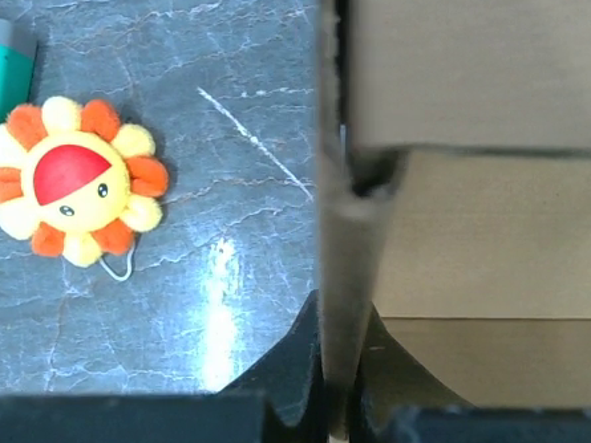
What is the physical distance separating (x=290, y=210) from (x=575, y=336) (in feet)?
0.431

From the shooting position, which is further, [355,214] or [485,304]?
[485,304]

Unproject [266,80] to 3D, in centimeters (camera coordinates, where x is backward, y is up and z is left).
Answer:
(-22.4, 6.0, 1.2)

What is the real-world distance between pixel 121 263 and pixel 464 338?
5.79 inches

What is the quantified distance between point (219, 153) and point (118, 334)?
0.088 meters

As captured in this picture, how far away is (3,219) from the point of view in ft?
0.704

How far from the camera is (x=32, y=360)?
229 mm

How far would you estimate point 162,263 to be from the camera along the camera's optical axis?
22.6 cm

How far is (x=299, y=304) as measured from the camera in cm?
22.1

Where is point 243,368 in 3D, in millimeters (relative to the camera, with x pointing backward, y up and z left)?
(-222, -62, 22)

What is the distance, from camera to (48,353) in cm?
22.8

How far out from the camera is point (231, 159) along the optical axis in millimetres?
225

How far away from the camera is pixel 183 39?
22.8 cm

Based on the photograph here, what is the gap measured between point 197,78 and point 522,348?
177 mm

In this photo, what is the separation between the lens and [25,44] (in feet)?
0.731

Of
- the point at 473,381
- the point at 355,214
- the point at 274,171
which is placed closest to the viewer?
the point at 355,214

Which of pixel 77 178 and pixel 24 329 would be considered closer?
pixel 77 178

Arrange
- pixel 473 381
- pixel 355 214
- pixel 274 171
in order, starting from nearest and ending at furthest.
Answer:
pixel 355 214
pixel 473 381
pixel 274 171

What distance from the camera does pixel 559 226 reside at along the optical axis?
17.7cm

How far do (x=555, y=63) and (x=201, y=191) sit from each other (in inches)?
7.41

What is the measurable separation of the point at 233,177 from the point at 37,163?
0.073 meters

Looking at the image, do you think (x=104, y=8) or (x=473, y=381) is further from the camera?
(x=104, y=8)

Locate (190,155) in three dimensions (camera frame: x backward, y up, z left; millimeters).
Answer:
(-226, 28, 44)
